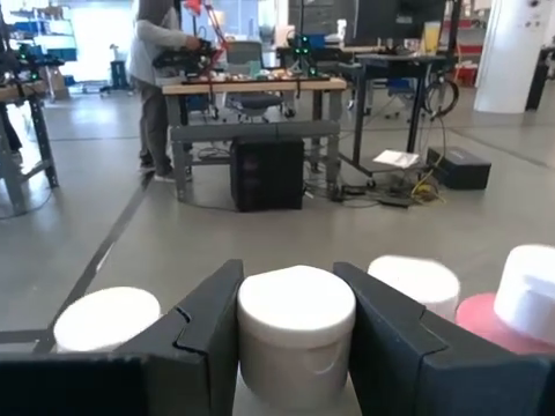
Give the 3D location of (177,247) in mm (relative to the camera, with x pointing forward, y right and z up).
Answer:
(2114, -575, -229)

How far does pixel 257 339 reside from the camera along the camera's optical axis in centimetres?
7.9

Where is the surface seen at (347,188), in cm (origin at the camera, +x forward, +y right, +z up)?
(287.1, 52.1, 14.3)

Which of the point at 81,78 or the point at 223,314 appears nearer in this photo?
the point at 223,314

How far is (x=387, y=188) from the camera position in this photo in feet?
9.630

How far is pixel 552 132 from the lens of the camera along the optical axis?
4.480 meters

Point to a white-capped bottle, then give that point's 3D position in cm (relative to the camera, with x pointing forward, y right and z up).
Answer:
[296, 324], at (7.8, 0.4, -2.4)

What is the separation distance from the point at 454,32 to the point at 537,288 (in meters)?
3.006

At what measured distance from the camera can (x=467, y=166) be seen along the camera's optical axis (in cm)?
291.2

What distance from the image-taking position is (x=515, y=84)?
16.567 feet

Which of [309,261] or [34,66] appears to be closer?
[309,261]

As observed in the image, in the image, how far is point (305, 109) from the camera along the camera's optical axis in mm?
3357

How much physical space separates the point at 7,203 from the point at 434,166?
10.781 ft

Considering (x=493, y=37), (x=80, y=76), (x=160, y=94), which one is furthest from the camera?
(x=80, y=76)

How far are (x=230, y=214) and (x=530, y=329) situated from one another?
2.436 meters

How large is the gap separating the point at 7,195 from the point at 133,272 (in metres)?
1.614

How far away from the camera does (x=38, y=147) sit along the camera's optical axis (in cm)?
287.3

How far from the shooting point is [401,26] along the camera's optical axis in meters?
2.611
